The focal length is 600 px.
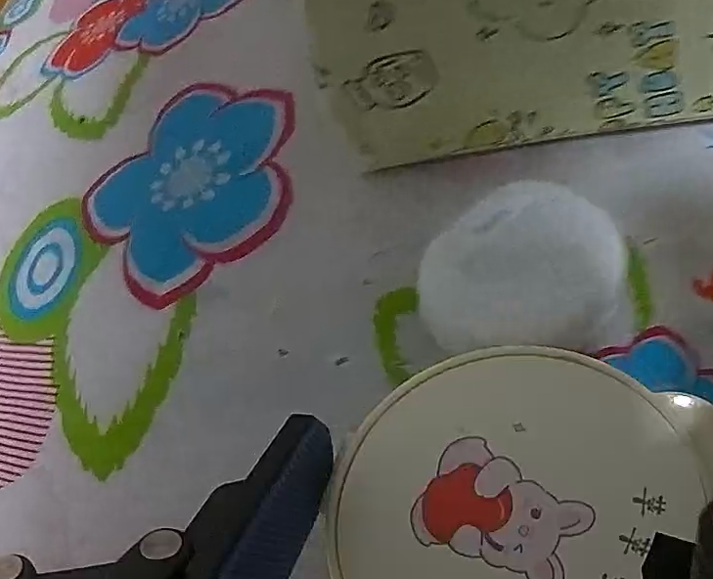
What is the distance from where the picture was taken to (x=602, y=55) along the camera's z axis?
0.453ft

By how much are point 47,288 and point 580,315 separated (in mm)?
179

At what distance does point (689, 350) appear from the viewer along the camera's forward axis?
0.135 meters

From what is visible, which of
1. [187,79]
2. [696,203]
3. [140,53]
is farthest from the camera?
[140,53]

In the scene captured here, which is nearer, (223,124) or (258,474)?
(258,474)

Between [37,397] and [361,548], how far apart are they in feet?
0.425

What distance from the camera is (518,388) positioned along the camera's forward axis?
0.363ft

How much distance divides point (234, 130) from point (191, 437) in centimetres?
11.0

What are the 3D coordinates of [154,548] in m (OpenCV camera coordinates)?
(-0.032, 0.038, 0.081)

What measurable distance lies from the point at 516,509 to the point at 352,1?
110 millimetres

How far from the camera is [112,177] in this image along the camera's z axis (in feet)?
0.708

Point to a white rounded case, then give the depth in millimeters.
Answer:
[521, 263], 139 millimeters

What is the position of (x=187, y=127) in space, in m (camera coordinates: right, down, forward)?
(-0.067, -0.059, 0.219)

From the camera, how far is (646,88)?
0.148 m

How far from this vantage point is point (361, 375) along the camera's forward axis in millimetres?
155

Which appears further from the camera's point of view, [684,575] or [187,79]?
[187,79]

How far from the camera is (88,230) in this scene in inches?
8.08

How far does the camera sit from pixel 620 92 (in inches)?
5.92
